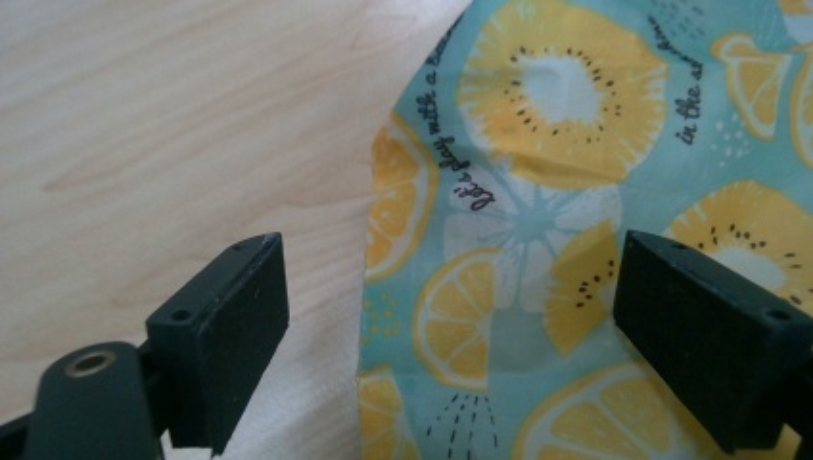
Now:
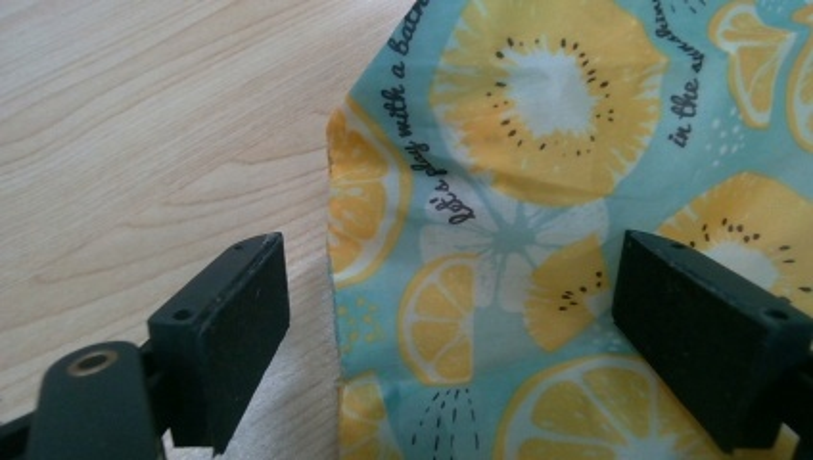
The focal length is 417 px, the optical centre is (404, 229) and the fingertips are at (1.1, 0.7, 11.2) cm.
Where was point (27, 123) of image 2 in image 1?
[107, 163]
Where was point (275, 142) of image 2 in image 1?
[326, 188]
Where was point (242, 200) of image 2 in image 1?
[297, 238]
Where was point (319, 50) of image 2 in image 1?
[365, 107]
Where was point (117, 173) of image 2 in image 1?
[187, 210]
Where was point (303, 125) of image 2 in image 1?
[352, 173]
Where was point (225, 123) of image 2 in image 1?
[282, 169]
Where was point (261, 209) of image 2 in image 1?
[314, 248]
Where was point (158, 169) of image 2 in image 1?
[222, 208]
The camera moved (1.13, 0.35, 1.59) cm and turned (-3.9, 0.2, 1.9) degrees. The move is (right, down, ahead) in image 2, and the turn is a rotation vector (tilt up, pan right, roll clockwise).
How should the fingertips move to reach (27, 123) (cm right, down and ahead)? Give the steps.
Same point in image 1: (107, 163)
Lens distortion: small
Without the rotation = (107, 163) rotated by (3.9, -0.2, -1.9) degrees = (99, 143)
Parallax in x = 99 - 27 = 72 px
Pixels from centre = 99 - 404 = -305 px
Depth = (focal length * move right - pixels from centre * move ahead) / parallax = (417 * 1.13 - (-305) * 1.59) / 72 = (471.21 - (-484.95)) / 72 = 956.16 / 72 = 13.3 cm
Right of the camera: about -12.2 cm
Down from the camera: about -3.4 cm
Offset = (right, down, depth) - fingertips = (-12.2, -3.4, 13.3) - (1.1, 0.7, 11.2) = (-13.3, -4.1, 2.1) cm
If I closed now, would that point be between the fingertips? no
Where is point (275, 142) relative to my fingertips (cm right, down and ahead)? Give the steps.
Same point in image 1: (326, 188)
Lens distortion: small
Without the rotation = (326, 188) rotated by (3.9, -0.2, -1.9) degrees = (322, 162)
Parallax in x = 322 - 275 = 47 px
Pixels from centre = 322 - 404 = -82 px
Depth = (focal length * move right - pixels from centre * move ahead) / parallax = (417 * 1.13 - (-82) * 1.59) / 47 = (471.21 - (-130.38)) / 47 = 601.59 / 47 = 12.8 cm
Right of the camera = (x - centre x) * depth / focal length = (275 - 404) * 12.8 / 417 = -4.0 cm
Down from the camera = (y - centre y) * depth / focal length = (142 - 229) * 12.8 / 417 = -2.7 cm
Offset = (right, down, depth) - fingertips = (-4.0, -2.7, 12.8) - (1.1, 0.7, 11.2) = (-5.1, -3.4, 1.6) cm
If I closed now, would that point be between the fingertips? no
